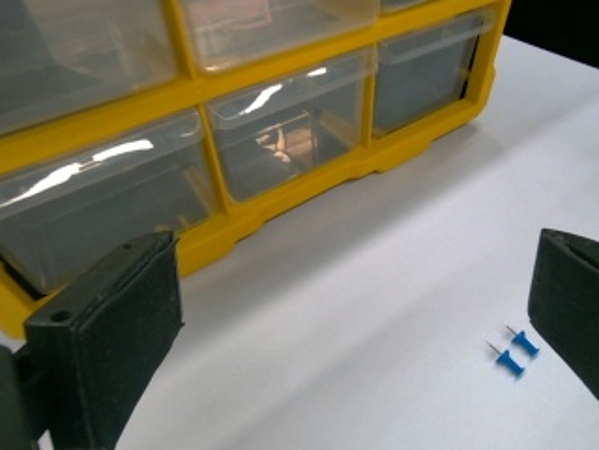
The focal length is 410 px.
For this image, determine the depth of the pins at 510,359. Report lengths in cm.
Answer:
21.3 centimetres
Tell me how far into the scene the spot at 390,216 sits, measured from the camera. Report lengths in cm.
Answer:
29.6 centimetres
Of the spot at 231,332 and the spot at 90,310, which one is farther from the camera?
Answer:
the spot at 231,332
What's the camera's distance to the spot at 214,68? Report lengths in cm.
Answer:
20.3 centimetres
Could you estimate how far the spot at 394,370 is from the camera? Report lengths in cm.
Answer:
21.7 centimetres
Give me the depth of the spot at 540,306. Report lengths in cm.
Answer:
9.0 centimetres
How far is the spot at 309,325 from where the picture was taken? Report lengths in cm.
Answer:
23.9 centimetres
